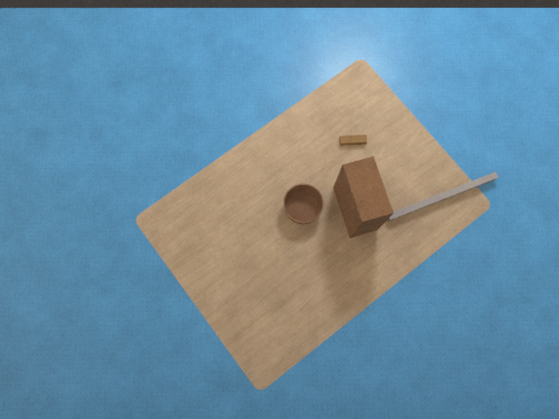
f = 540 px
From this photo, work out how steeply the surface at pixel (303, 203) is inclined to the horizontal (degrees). Around 0°.
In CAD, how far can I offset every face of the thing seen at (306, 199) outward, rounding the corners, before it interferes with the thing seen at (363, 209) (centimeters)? Around 3.3 cm.
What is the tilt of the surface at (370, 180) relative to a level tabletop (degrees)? Around 0°.
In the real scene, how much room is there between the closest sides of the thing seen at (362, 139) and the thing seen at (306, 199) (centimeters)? Around 11.9 cm.
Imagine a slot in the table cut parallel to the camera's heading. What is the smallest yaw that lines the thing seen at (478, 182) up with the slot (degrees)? Around 64°.
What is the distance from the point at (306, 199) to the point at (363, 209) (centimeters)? Around 18.5 cm.
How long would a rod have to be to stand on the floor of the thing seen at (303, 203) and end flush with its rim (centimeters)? Around 3.5 cm.
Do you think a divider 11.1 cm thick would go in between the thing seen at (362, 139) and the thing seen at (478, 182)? Yes.
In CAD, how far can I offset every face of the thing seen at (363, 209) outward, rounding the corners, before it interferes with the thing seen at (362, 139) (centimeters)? Around 7.9 cm.
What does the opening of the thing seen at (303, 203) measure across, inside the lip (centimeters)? Around 7.6 cm.
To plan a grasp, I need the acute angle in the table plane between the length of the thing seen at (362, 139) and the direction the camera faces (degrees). Around 83°.
